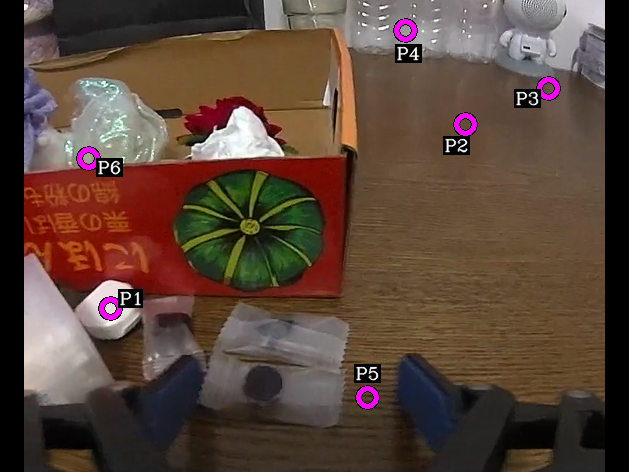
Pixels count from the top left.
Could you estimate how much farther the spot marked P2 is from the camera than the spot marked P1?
181 millimeters.
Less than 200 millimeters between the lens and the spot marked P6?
No.
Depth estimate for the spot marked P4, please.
529 millimeters.
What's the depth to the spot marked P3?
467 millimeters.
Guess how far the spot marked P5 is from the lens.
160 millimeters.
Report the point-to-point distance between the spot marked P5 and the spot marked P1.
113 millimeters.
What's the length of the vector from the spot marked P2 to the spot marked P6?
288 millimeters.
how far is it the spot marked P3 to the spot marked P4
191 millimeters.
